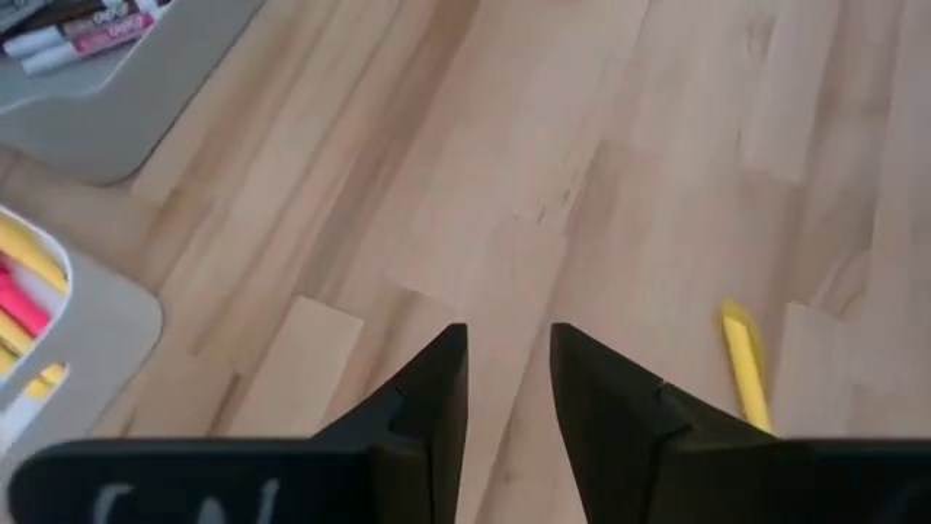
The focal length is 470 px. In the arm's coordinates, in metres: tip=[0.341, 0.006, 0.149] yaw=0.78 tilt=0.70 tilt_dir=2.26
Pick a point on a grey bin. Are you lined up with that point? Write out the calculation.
Grey bin: pixel (89, 115)
Where the gripper would land if lowered vertically: (467, 399)
Gap right in the image ≈ -0.192 m
Gap up in the image ≈ 0.131 m
Image right, in the arm's axes = (cos(yaw), sin(yaw)) = (cos(0.78), sin(0.78)) = (0.711, 0.703)
Image up, in the arm's axes = (-sin(yaw), cos(yaw)) = (-0.703, 0.711)
Move = gap right · image right + gap up · image up = -0.192 · (0.711, 0.703) + 0.131 · (-0.703, 0.711) = (-0.229, -0.042) m
Target = tip + move = (0.341, 0.006) + (-0.229, -0.042) = (0.112, -0.036) m
Length of the move = √((-0.229)² + (-0.042)²) = 0.233 m
Lined up (within 0.02 m)? 0.233 ≥ 0.02, so no
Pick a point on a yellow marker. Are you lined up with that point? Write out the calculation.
Yellow marker: pixel (745, 344)
Where the gripper would land if lowered vertically: (467, 399)
Gap right in the image ≈ 0.158 m
Gap up in the image ≈ 0.029 m
Image right, in the arm's axes = (cos(yaw), sin(yaw)) = (cos(0.78), sin(0.78)) = (0.711, 0.703)
Image up, in the arm's axes = (-sin(yaw), cos(yaw)) = (-0.703, 0.711)
Move = gap right · image right + gap up · image up = 0.158 · (0.711, 0.703) + 0.029 · (-0.703, 0.711) = (0.092, 0.132) m
Target = tip + move = (0.341, 0.006) + (0.092, 0.132) = (0.433, 0.138) m
Length of the move = √(0.092² + 0.132²) = 0.161 m
Lined up (within 0.02 m)? 0.161 ≥ 0.02, so no
